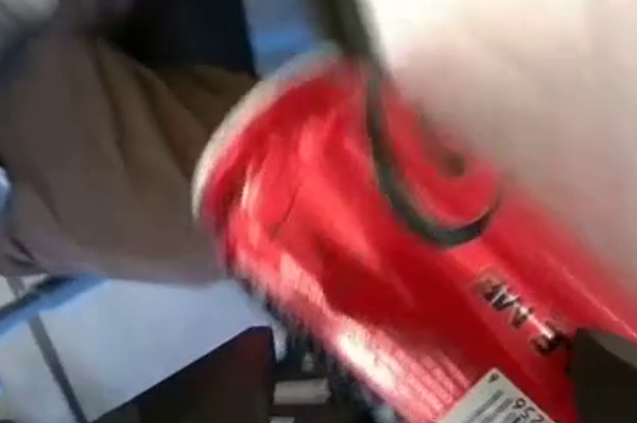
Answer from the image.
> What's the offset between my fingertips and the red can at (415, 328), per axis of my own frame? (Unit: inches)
Shift 0.1 inches left, 0.1 inches up and 0.2 inches forward.
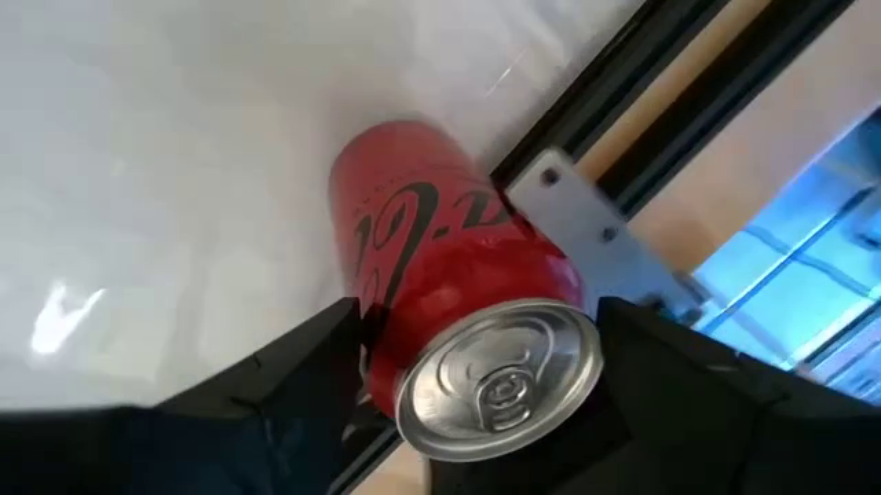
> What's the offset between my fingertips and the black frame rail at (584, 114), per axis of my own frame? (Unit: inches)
Shift 2.2 inches right, 1.6 inches up and 4.6 inches forward.
